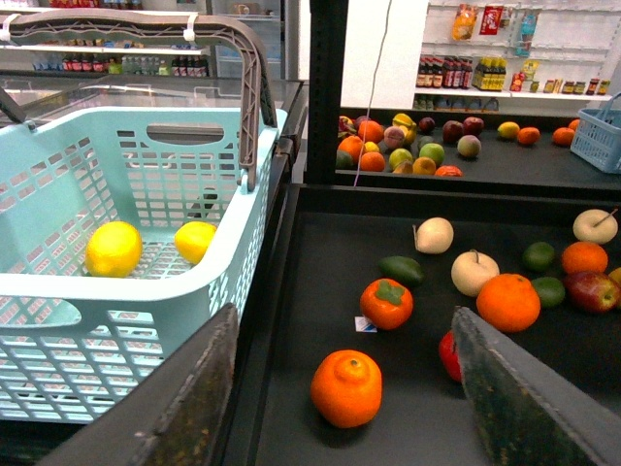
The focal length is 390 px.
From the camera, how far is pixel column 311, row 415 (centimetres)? 49.7 cm.
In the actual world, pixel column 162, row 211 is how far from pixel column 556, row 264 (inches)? 30.9 in.
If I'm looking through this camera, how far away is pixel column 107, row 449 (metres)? 0.057 m.
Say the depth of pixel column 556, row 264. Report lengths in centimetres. 81.4 cm.
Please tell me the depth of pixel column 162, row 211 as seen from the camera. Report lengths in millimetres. 563 mm.
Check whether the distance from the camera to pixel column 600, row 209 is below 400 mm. Nope.
